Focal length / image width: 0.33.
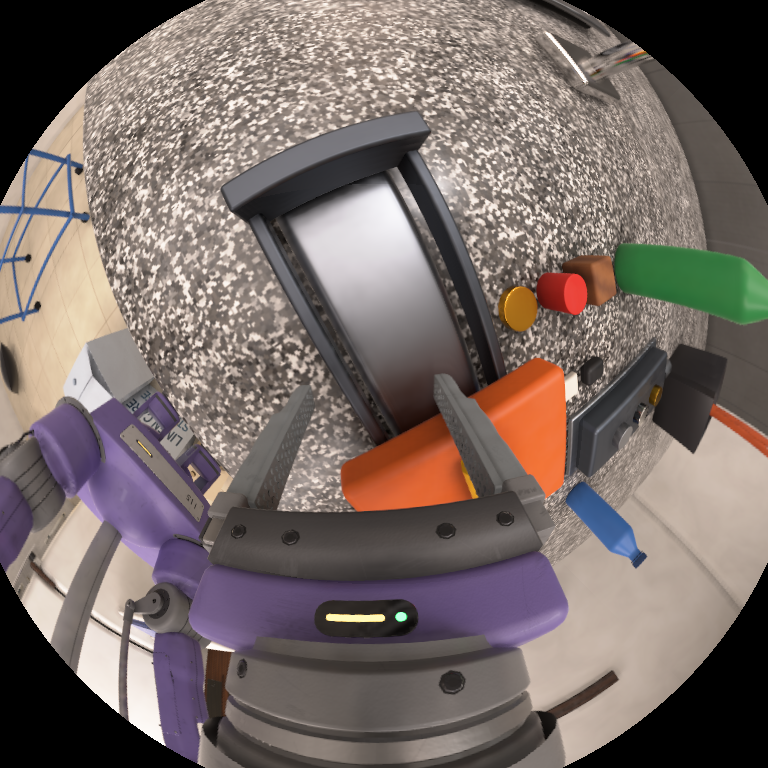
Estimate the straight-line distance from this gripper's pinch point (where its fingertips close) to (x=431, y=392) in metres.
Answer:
0.06

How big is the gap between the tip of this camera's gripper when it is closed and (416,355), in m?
0.05

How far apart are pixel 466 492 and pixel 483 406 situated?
0.07 m

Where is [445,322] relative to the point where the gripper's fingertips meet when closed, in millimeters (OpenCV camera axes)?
(54, -51, 18)

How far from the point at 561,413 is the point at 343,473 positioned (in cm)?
17.0

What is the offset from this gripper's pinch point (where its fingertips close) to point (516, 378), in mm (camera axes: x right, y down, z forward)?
(102, -9, -2)

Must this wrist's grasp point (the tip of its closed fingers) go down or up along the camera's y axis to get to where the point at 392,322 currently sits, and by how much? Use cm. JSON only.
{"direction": "up", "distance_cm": 4.9}

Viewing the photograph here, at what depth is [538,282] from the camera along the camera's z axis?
0.663 ft

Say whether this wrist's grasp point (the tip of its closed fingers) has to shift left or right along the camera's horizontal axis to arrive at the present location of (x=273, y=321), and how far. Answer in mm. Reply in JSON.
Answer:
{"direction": "left", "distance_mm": 76}

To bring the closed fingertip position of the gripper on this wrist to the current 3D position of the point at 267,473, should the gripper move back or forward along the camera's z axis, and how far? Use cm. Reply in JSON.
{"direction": "back", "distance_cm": 8.0}

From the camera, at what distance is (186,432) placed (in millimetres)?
969

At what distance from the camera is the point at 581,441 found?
0.28m

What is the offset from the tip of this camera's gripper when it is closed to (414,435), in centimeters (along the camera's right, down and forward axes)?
(2.8, 3.0, 0.0)

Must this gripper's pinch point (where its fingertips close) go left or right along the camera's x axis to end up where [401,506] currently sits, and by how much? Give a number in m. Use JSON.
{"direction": "right", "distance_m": 0.019}

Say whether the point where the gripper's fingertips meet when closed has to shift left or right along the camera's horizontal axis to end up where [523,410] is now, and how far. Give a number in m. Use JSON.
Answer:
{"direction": "right", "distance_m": 0.100}

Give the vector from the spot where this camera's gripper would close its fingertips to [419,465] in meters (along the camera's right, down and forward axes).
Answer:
(0.029, 0.046, -0.017)

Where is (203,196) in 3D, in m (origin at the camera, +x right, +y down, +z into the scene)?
(-0.142, -0.147, 0.125)

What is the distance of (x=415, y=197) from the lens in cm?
14.3

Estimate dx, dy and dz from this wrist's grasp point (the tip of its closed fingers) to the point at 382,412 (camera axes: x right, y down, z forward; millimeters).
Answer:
(6, 19, 40)
